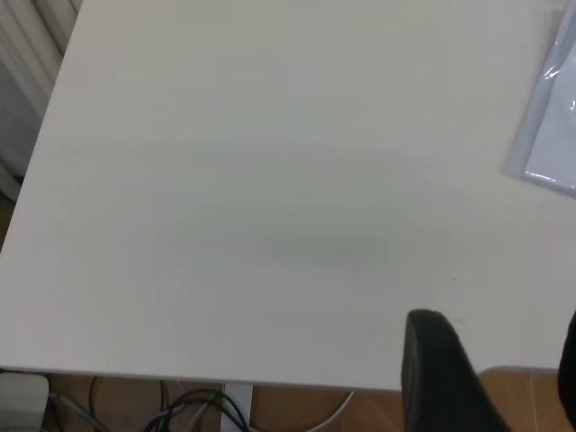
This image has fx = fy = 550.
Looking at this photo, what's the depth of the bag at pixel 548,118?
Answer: 56.3 centimeters
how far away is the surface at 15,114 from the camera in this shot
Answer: 118.8 centimeters
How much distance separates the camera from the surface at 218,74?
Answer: 60.6 centimeters
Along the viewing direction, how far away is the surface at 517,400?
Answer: 134.3 centimeters
